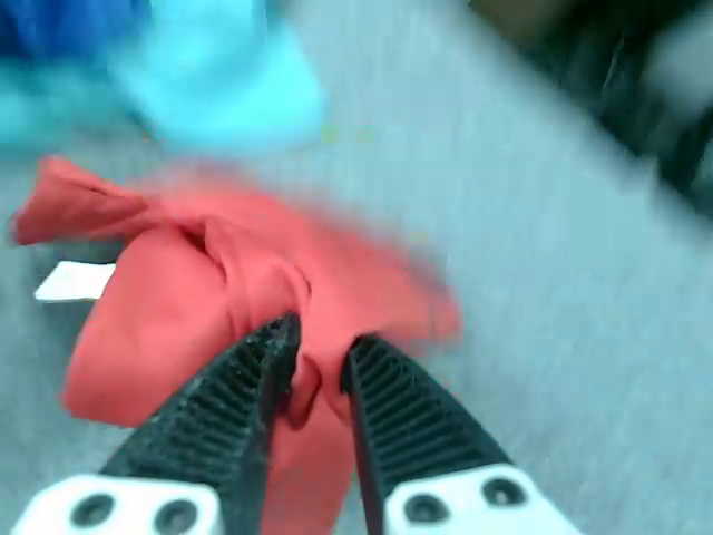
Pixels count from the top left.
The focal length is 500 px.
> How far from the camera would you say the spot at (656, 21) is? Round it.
about 110 cm
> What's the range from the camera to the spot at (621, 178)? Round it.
about 38 cm
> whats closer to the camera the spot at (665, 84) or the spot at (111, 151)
the spot at (111, 151)
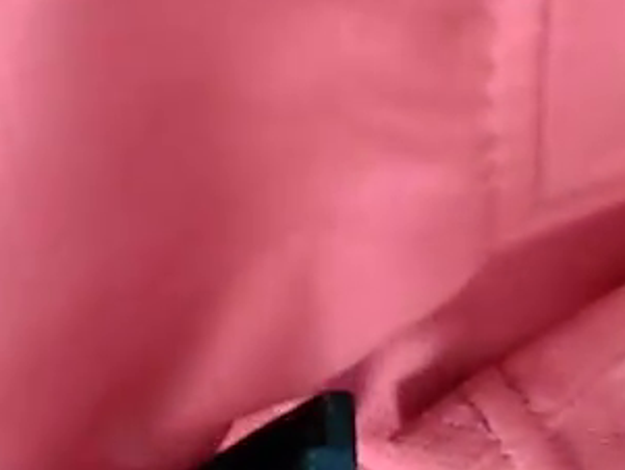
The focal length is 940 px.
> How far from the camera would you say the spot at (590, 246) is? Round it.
about 13 cm
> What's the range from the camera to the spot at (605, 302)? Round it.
about 14 cm
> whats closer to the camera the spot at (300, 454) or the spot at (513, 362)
the spot at (300, 454)
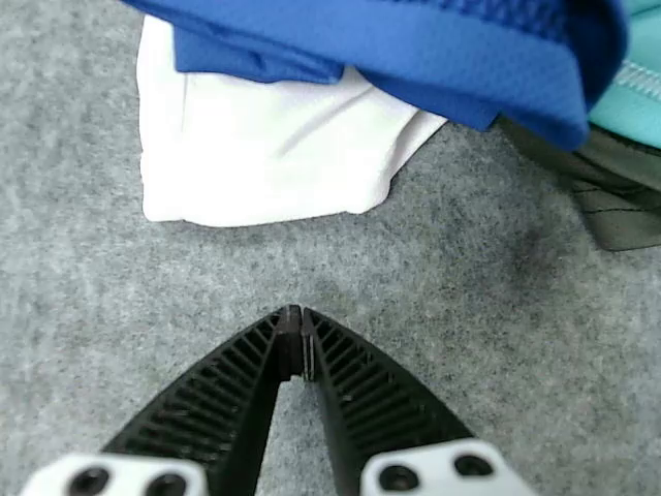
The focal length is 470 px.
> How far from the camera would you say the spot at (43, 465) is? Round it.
about 13 cm
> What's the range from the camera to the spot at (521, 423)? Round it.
about 13 cm
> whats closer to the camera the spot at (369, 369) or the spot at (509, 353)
the spot at (369, 369)
